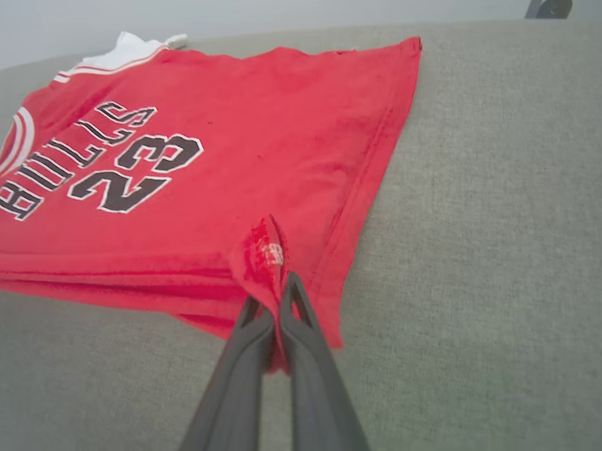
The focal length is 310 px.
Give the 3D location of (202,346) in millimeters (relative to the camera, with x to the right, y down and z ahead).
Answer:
(-66, 81, 201)

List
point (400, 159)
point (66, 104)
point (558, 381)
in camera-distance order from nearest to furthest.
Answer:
point (558, 381) < point (400, 159) < point (66, 104)

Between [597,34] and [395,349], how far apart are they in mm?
329

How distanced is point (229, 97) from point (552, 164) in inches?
10.09

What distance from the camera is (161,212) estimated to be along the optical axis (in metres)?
0.218

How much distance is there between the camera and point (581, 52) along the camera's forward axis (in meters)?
0.264

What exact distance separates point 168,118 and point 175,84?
55 millimetres

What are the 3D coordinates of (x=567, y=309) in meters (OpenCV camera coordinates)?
(0.145, 0.045, 0.175)

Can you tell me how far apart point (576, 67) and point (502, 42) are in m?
0.061

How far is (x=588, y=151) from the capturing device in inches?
8.48

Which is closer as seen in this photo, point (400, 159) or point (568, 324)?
point (568, 324)

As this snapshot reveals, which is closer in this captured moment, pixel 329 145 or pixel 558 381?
pixel 558 381

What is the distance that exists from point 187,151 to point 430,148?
0.622 ft

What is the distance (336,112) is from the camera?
245 mm

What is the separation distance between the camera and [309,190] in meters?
0.210

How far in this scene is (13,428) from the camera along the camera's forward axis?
205 mm

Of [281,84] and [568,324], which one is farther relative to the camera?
[281,84]

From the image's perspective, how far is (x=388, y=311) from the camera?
7.42 inches

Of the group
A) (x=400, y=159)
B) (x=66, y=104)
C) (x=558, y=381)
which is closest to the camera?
(x=558, y=381)

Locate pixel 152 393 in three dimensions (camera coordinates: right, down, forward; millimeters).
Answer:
(-99, 113, 197)

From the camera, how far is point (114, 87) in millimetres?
328

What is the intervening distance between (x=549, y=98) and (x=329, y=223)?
0.649 feet

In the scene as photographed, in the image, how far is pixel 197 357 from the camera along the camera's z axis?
19.9 centimetres
